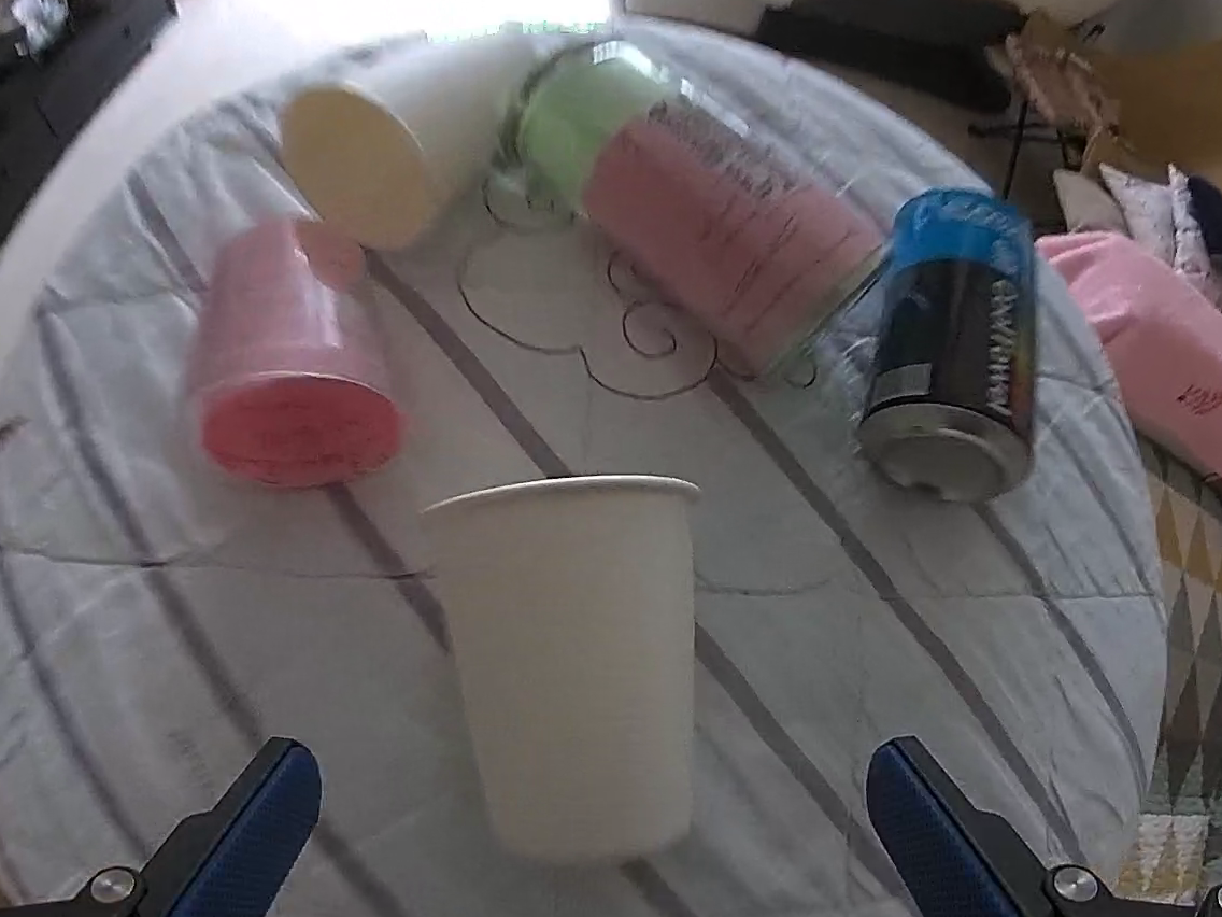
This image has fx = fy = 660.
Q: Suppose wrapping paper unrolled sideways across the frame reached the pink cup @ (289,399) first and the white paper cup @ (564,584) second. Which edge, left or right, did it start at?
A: left
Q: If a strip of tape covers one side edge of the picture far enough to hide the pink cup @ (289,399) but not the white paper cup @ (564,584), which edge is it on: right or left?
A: left
